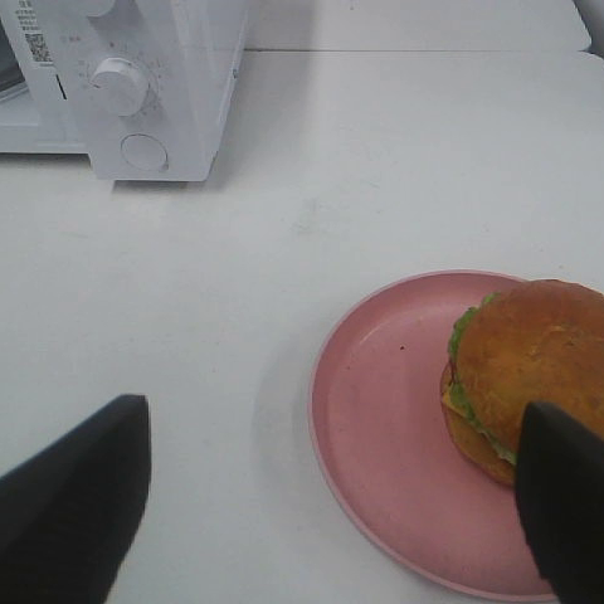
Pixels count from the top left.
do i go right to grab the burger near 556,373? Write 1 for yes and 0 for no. 1
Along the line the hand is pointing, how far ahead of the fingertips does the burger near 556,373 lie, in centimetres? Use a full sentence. Only counting the approach direction, the burger near 556,373 is forward of the fingertip plane by 16 centimetres.
